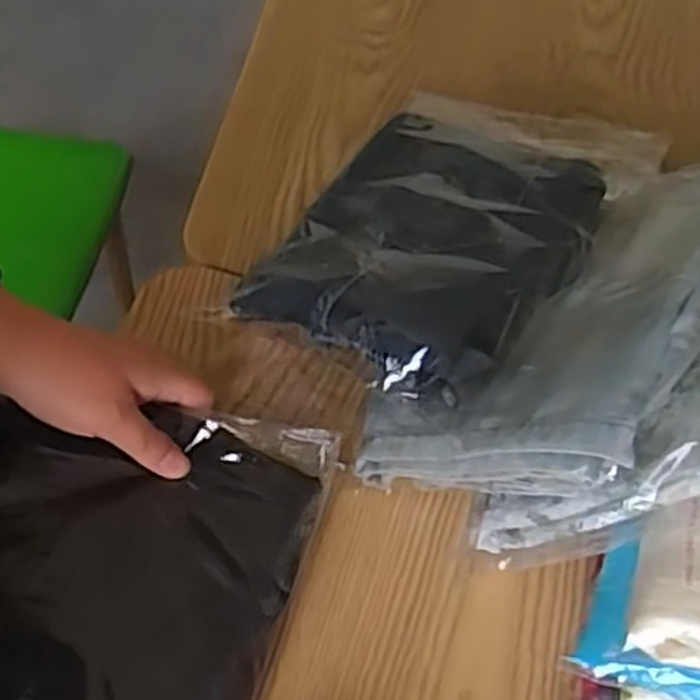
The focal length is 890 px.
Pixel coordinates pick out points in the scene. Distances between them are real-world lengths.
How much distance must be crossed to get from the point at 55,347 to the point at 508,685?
0.972 ft

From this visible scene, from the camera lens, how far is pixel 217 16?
1.912 m

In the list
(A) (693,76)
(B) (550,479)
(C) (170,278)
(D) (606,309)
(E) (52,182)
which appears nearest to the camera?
(B) (550,479)

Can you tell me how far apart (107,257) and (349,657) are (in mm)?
801

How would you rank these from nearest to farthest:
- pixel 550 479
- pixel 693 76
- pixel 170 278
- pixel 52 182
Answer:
1. pixel 550 479
2. pixel 170 278
3. pixel 693 76
4. pixel 52 182

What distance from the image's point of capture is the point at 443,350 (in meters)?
0.483

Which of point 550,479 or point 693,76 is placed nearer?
point 550,479

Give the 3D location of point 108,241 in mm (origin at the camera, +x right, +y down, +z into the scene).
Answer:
(-315, -140, 1143)

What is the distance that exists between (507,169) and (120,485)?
319 millimetres

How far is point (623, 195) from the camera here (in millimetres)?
594

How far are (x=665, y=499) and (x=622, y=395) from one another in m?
0.053

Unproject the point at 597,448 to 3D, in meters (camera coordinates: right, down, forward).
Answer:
(0.112, 0.045, 0.414)

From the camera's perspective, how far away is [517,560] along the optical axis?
464 mm

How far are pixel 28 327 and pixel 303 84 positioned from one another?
402 millimetres

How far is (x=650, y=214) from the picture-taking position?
1.836 ft

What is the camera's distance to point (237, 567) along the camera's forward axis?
431 millimetres

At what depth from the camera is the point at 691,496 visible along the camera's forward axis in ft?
1.316

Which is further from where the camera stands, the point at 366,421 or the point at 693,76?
the point at 693,76

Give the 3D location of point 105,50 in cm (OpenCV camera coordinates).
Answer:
(-52.1, -63.1, 187.6)

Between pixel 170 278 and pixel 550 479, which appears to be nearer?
pixel 550 479

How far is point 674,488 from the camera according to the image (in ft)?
1.325

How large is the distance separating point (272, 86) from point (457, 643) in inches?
18.60

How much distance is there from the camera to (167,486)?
0.458m
